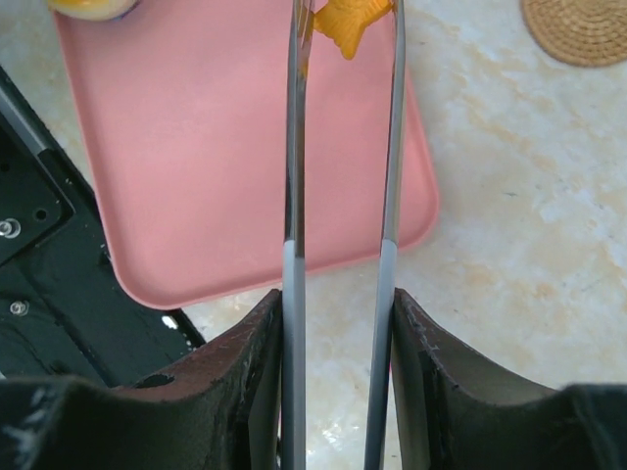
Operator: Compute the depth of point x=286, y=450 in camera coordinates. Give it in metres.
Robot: 0.114
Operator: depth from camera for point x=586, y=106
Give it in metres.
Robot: 0.280
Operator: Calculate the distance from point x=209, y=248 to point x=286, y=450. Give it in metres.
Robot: 0.198
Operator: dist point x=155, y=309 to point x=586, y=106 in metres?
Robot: 0.332
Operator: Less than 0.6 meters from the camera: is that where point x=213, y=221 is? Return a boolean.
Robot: True
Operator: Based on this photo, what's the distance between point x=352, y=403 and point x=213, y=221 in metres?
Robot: 0.158
